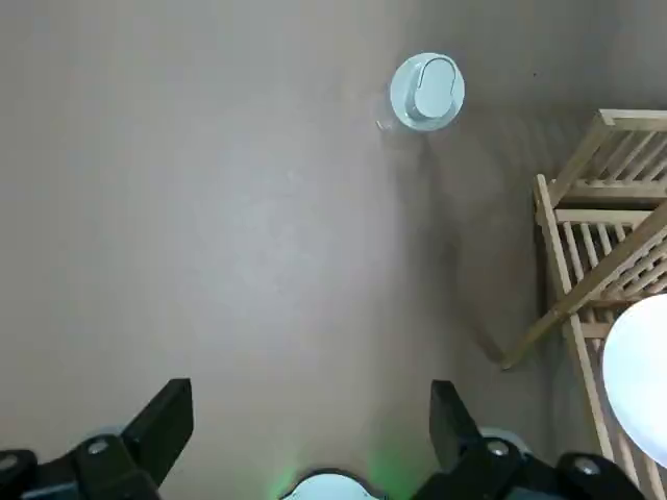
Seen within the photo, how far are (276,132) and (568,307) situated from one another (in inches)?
16.57

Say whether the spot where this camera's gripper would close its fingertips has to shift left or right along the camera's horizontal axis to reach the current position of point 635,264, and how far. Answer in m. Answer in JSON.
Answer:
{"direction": "right", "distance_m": 0.308}

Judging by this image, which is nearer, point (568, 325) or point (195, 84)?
point (568, 325)

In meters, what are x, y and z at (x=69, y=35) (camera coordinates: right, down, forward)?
(-0.345, -0.285, 0.519)

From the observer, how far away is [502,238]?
1.914 feet

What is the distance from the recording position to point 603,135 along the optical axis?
438 mm

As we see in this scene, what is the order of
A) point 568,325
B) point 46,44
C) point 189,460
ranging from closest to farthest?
point 568,325 → point 46,44 → point 189,460

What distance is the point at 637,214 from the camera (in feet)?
1.751

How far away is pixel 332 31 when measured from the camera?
512 mm

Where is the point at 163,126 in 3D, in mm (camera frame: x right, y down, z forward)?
(-235, -177, 549)

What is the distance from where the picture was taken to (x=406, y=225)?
581 millimetres

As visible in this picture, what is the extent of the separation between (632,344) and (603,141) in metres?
0.224

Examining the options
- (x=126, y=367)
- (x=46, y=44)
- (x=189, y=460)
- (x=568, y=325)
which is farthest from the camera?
(x=189, y=460)

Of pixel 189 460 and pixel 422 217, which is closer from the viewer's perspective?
pixel 422 217

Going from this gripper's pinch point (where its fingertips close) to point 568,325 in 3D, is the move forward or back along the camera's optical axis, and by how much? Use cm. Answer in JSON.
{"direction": "forward", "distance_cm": 30.6}

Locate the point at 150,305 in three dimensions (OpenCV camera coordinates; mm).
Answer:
(-286, 77, 624)

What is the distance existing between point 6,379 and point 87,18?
0.572 m

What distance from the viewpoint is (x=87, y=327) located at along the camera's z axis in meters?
0.634

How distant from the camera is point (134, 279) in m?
0.612

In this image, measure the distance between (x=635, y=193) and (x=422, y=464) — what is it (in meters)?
0.532

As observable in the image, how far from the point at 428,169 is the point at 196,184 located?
1.071 feet

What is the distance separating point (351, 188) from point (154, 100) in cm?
29.0

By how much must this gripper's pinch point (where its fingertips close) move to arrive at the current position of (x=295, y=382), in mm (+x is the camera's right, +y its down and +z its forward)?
(-57, 156, 501)

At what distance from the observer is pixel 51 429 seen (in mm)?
684

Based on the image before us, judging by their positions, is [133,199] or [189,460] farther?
[189,460]

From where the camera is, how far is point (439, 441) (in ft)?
0.412

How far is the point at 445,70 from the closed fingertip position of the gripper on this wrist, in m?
0.253
